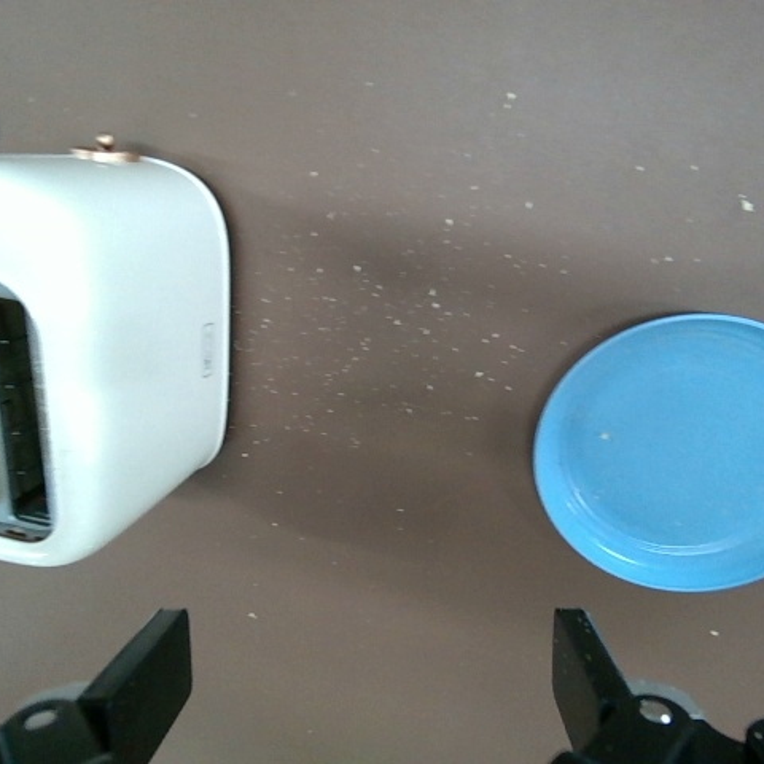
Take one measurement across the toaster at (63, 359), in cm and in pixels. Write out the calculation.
Actual size ~ 22.3 cm
Edges: (63, 155), (63, 564)
Size in the image = 564 - 155 = 409 px
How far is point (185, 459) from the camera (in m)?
0.419
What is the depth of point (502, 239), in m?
0.397
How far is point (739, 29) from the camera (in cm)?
33.5
